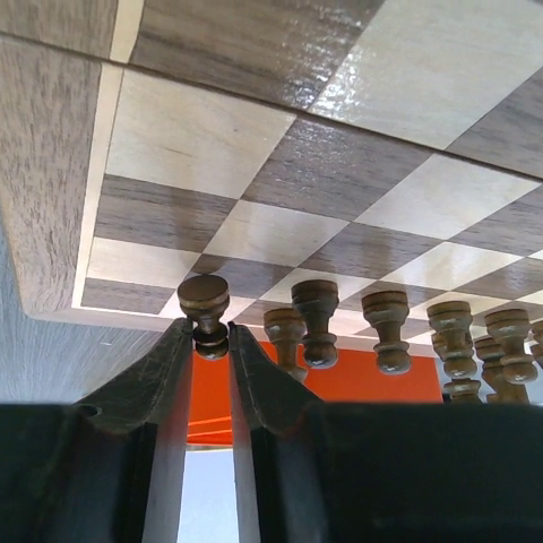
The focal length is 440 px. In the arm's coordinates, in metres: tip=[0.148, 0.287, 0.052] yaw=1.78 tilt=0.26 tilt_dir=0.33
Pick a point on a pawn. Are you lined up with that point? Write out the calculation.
Pawn: pixel (315, 299)
Spot straight below the gripper: (209, 324)
Gap right in the picture ≈ 0.034 m
Gap up in the picture ≈ 0.008 m
Picture right, in the arm's axes = (cos(yaw), sin(yaw)) = (cos(1.78), sin(1.78)) = (-0.208, 0.978)
Picture up, in the arm's axes = (-sin(yaw), cos(yaw)) = (-0.978, -0.208)
Move = gap right × picture right + gap up × picture up = 0.034 × (-0.208, 0.978) + 0.008 × (-0.978, -0.208) = (-0.015, 0.032) m
New position = tip + move = (0.148, 0.287) + (-0.015, 0.032) = (0.133, 0.319) m
Length of the move = √((-0.015)² + 0.032²) = 0.035 m
Lined up (within 0.02 m)? 0.035 ≥ 0.02, so no
